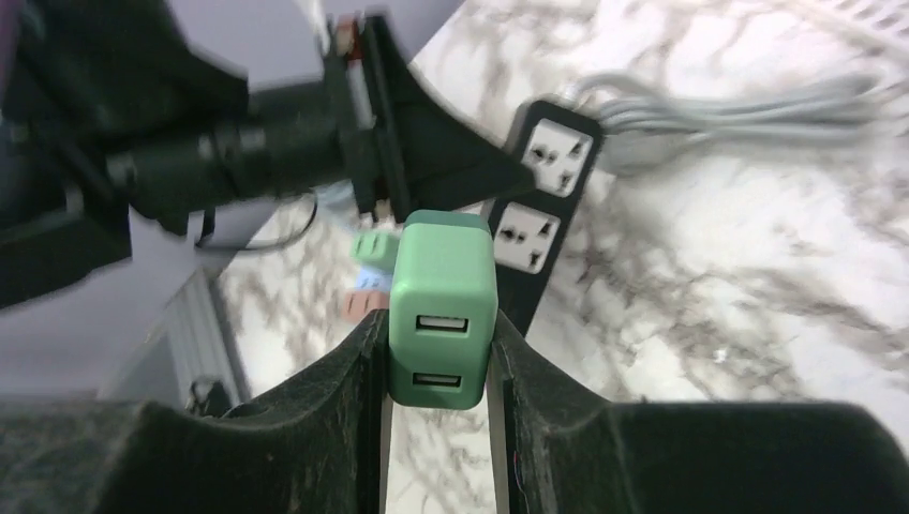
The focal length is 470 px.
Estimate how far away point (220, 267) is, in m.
0.66
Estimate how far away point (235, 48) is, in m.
0.49
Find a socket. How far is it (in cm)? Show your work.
Location: (528, 227)
Edge pixels: (513, 268), (534, 209)
Size in pixels = sqrt((534 - 513)**2 + (268 - 209)**2) = 63 px
True size ~ 3.8 cm
Depth = focal length * true size / size in pixels = 470 * 3.8 / 63 = 28.3 cm
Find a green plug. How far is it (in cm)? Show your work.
Location: (443, 310)
Edge pixels: (389, 306), (496, 314)
Size in pixels = sqrt((496 - 389)**2 + (314 - 306)**2) = 107 px
True size ~ 2.6 cm
Depth = focal length * true size / size in pixels = 470 * 2.6 / 107 = 11.4 cm
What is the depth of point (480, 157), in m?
0.25
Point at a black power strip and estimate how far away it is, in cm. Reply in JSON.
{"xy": [556, 136], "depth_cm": 26.3}
